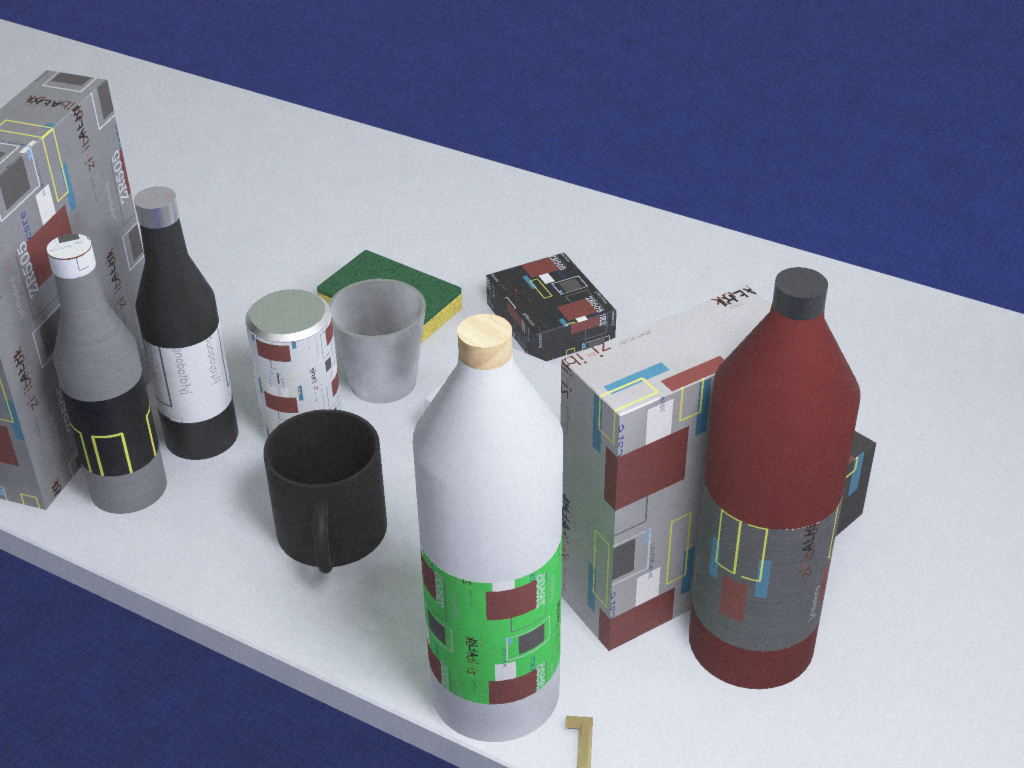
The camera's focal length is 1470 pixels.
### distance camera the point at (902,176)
That's 9.4 ft.

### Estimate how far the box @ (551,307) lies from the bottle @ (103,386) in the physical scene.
Around 1.3 ft.

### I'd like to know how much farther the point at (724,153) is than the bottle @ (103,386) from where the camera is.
Approximately 6.1 ft.

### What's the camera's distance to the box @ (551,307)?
Roughly 4.2 ft.

